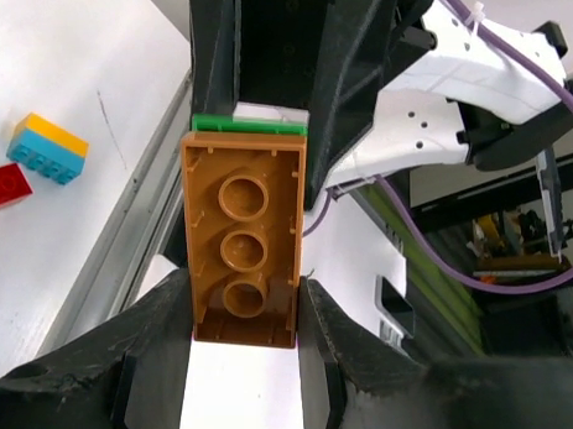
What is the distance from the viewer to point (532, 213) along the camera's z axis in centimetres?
437.3

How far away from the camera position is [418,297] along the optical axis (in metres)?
3.28

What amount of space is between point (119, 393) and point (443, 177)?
12.963 feet

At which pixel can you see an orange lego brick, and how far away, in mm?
(244,236), 138 mm

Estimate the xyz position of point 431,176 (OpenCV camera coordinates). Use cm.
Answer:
(113.8, -30.0, 390.2)

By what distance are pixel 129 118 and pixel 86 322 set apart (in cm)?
25.8

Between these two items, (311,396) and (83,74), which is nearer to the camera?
(311,396)

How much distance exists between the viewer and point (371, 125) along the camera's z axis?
0.678 ft

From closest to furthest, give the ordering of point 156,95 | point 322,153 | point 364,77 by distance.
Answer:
point 322,153 → point 364,77 → point 156,95

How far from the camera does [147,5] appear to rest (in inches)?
27.37

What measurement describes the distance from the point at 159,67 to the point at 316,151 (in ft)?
1.90

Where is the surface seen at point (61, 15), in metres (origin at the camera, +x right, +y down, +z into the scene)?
(-0.264, -0.234, 0.562)

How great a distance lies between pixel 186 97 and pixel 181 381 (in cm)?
63.7

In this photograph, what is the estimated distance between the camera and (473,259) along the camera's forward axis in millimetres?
4387

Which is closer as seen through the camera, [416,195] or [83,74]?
[83,74]

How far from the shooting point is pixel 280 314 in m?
0.15

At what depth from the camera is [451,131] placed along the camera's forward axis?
496 mm

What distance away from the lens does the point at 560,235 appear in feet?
2.60
